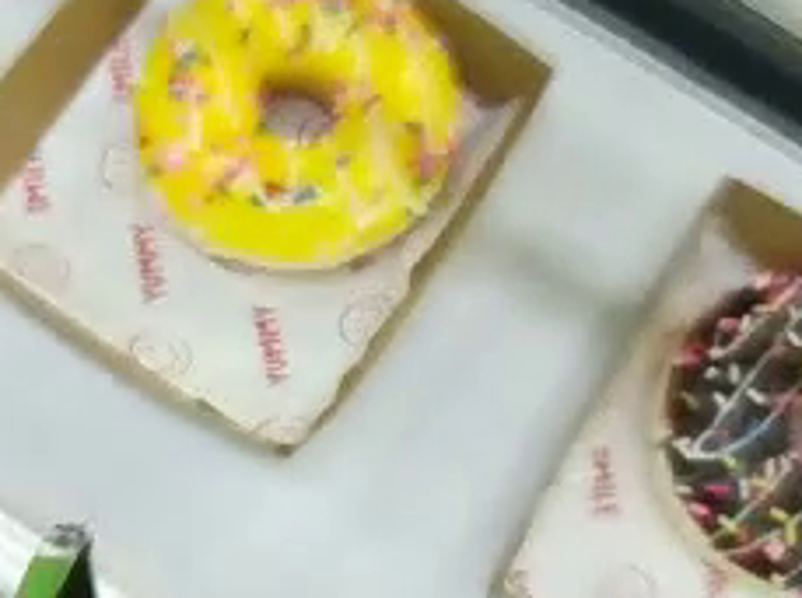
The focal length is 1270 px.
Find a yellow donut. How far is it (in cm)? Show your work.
Location: (316, 33)
Edges: (138, 117), (457, 117)
Size in the image = 457 − 138 = 319 px
True size ≈ 9.0 cm
Distance from the camera = focal length × true size ÷ size in the image = 1270 × 9.0 ÷ 319 = 35.8 cm
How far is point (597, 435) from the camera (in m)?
0.366
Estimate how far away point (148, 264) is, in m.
0.365
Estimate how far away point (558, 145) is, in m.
0.394
